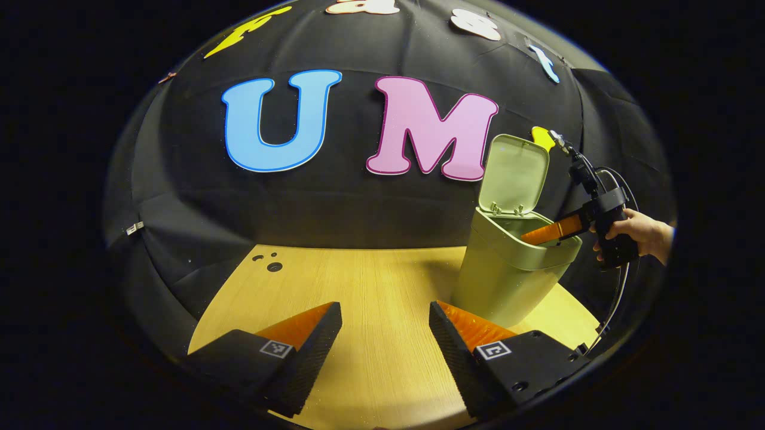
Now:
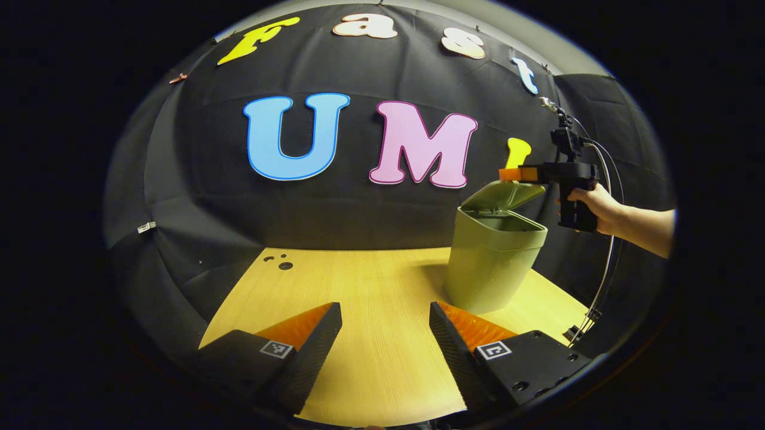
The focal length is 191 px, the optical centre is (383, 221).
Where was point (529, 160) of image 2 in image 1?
[555, 152]
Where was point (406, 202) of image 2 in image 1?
[411, 196]
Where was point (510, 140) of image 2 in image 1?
[534, 128]
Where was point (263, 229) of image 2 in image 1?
[251, 226]
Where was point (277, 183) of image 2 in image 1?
[260, 175]
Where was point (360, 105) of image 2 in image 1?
[355, 82]
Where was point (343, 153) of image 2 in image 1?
[335, 138]
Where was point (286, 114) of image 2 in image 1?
[267, 97]
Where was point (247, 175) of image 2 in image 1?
[229, 168]
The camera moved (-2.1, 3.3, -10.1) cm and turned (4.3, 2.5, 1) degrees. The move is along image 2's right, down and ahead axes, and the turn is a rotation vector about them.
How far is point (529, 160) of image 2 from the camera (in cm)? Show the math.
In image 1: (555, 152)
Lens distortion: too large to triangulate
Estimated depth ~ 60.0 cm
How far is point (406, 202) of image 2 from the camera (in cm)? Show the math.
In image 1: (411, 196)
Lens distortion: small
Corrected for the turn = (411, 196) rotated by (-4.3, -2.5, -1) degrees = (402, 210)
Disparity in y = 210 - 202 = 8 px, too small to triangulate
Estimated depth ~ 64.8 cm
